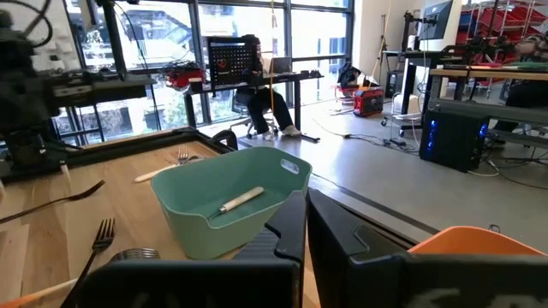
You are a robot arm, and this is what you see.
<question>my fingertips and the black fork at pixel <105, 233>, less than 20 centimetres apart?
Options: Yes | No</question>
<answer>No</answer>
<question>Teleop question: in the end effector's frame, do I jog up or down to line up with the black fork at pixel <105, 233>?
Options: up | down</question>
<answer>down</answer>
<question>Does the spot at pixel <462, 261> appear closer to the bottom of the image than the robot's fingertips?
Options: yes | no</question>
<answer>yes</answer>
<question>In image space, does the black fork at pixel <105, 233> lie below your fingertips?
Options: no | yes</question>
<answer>yes</answer>
